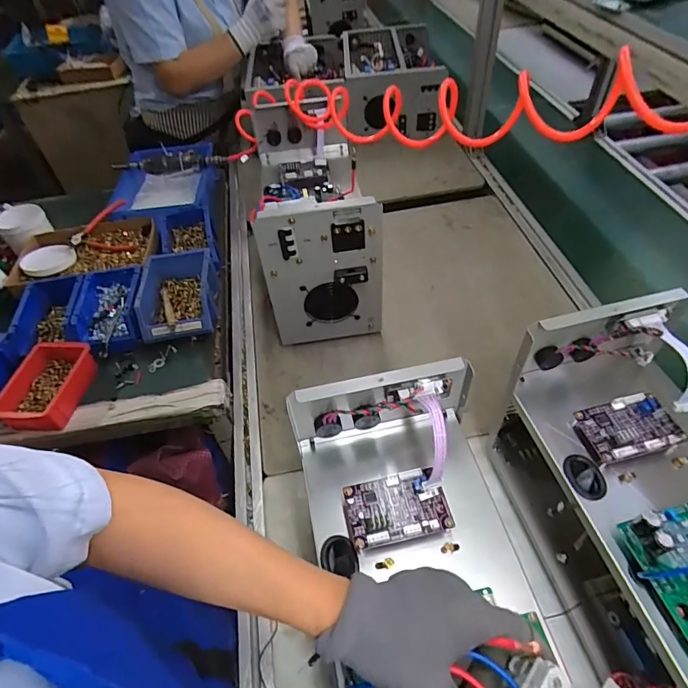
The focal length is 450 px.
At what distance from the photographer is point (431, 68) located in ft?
3.603

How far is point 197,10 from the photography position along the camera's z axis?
1140 mm

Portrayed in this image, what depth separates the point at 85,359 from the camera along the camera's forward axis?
758 mm

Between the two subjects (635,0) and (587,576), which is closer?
(587,576)

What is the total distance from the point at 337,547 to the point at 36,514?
25.4cm

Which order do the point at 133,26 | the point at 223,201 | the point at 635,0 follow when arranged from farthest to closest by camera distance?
the point at 223,201, the point at 133,26, the point at 635,0

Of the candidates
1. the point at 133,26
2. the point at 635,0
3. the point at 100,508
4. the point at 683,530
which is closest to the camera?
the point at 100,508

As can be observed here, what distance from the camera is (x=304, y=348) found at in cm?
81.2

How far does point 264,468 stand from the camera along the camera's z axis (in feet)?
2.179

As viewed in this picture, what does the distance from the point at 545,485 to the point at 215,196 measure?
1.066m

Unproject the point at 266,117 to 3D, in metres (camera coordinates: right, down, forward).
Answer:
(-0.146, -0.425, 0.841)

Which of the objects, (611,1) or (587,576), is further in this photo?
(611,1)

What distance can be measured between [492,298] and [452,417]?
408mm

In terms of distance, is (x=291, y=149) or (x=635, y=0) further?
(x=291, y=149)

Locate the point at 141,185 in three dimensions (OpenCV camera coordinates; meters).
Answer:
(-0.505, -0.394, 1.116)

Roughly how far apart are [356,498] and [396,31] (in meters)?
1.389

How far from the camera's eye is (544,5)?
3.215 ft

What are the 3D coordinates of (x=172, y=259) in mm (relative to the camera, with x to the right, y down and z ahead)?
(-325, -160, 850)

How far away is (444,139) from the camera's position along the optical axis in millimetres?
1181

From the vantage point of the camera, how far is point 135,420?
707mm

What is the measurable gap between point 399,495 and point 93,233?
2.928ft

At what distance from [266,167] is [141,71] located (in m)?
0.532

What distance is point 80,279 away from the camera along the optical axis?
0.828m
